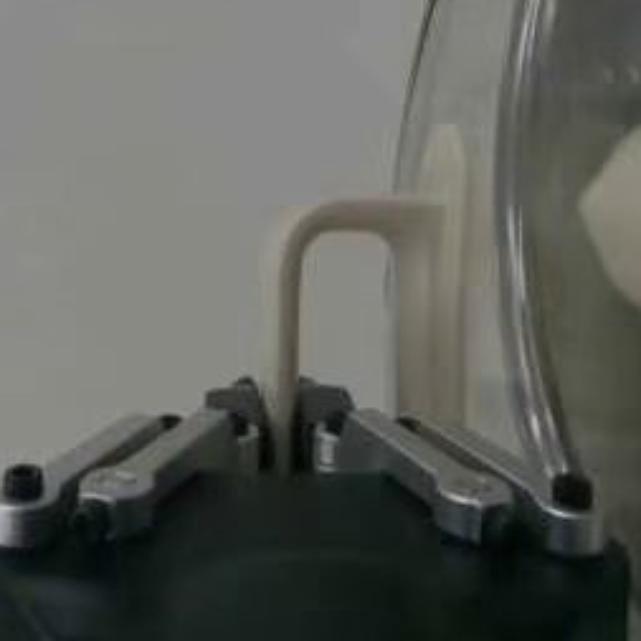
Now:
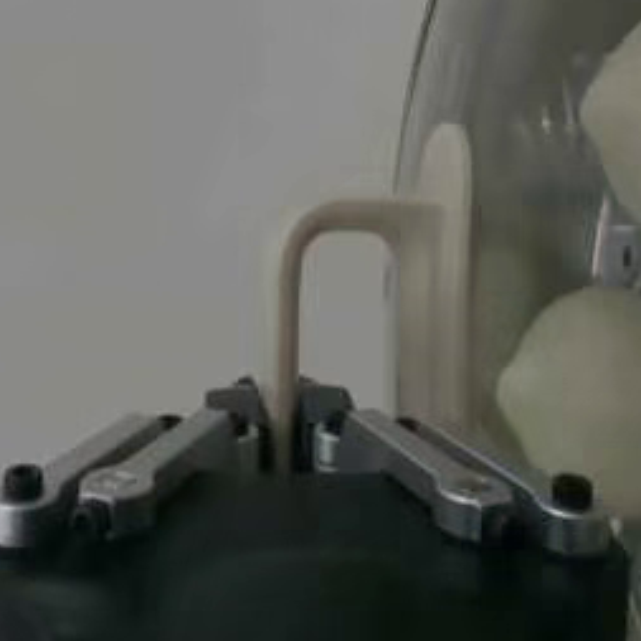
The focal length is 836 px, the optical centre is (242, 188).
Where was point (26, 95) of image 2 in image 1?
out of view
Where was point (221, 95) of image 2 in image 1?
out of view
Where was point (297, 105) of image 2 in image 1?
[374, 7]
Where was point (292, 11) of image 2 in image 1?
out of view
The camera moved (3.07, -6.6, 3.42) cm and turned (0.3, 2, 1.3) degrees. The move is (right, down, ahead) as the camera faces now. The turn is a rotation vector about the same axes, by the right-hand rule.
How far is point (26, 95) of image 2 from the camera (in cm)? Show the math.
In image 1: out of view, so can't triangulate
Depth by eye ≈ 51.0 cm
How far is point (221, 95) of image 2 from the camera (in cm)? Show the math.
In image 1: out of view, so can't triangulate
Depth by eye ≈ 51.7 cm
